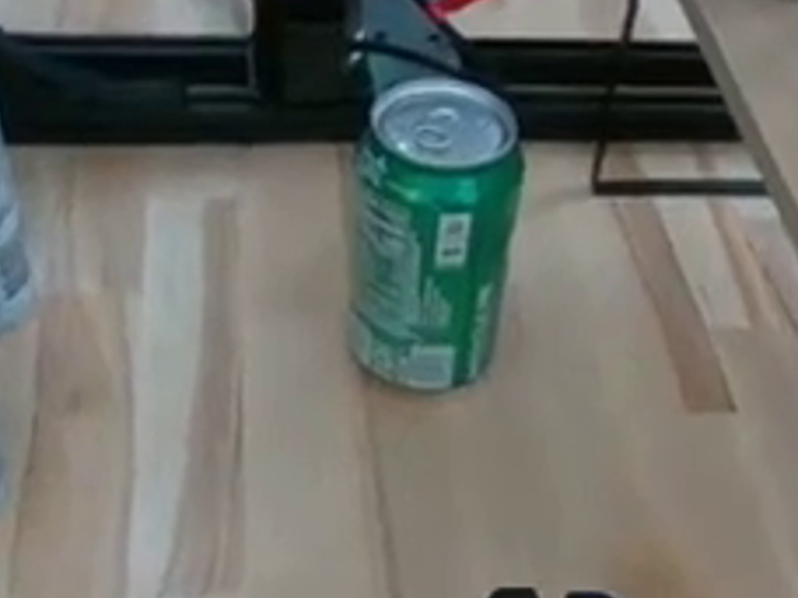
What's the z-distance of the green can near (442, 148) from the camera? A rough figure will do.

41 cm.

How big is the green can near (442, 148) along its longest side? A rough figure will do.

13 cm.

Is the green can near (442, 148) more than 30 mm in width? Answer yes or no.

Yes.

